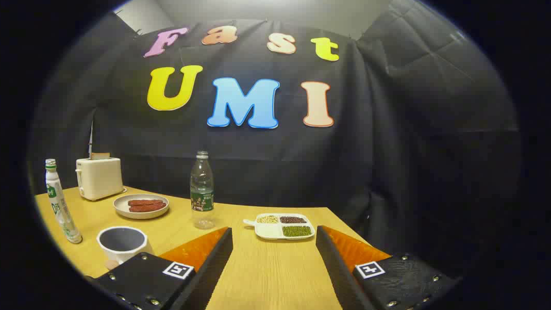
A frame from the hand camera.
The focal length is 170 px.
Of point (267, 76) and the wooden table seen at (263, 281), the camera is farther from point (267, 76).
The camera is separated from point (260, 198) by 69cm.
From the viewpoint of this photo, point (189, 67) is 66cm away.
Point (271, 79) lies at roughly 71cm from the camera.
The camera sees point (362, 251) at a depth of 9cm.
